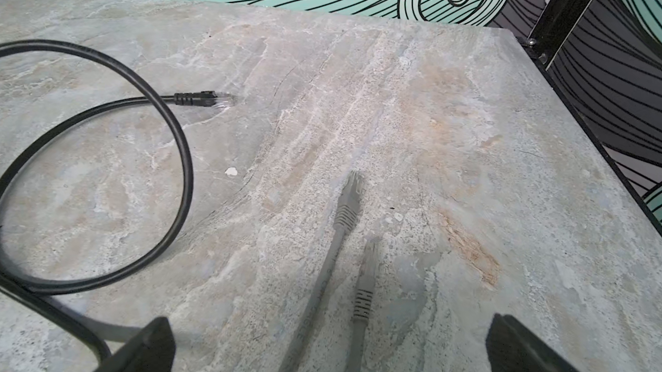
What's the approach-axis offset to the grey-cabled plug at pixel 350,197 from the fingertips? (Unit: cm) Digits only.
12.9
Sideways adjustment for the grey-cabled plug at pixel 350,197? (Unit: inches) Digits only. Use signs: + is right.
0.7
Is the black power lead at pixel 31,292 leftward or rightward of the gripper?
left
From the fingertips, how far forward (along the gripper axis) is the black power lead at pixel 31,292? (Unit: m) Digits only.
0.060
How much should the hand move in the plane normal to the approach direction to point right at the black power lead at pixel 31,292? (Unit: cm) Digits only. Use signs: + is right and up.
(-15.7, -5.2)
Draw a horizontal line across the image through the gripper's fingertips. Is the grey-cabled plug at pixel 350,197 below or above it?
above
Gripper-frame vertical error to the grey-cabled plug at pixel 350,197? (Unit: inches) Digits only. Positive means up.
-1.7
